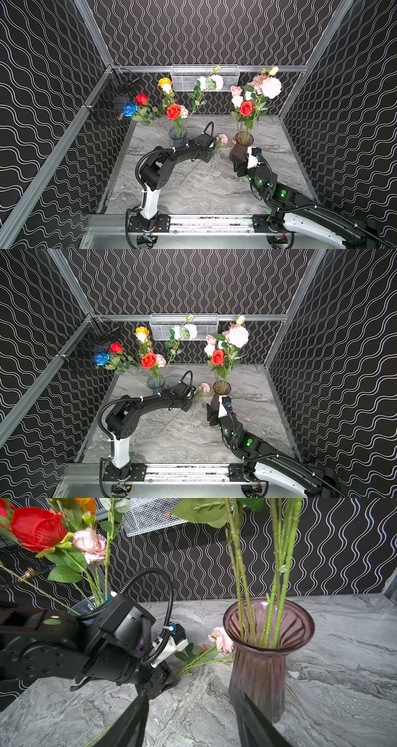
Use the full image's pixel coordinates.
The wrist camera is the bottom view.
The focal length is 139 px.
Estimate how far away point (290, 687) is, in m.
0.300
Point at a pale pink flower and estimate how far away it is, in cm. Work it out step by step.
Location: (222, 641)
Endpoints: (213, 629), (228, 652)
Size in pixels = √((228 − 213)² + (652 − 629)²) = 27 px
Real size ≈ 7.5 cm
Depth = focal length × real size ÷ size in pixels = 139 × 7.5 ÷ 27 = 38.6 cm
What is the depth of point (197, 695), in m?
0.334
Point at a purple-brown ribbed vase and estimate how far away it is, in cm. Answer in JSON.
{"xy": [266, 665], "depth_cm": 17.4}
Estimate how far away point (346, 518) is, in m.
0.393
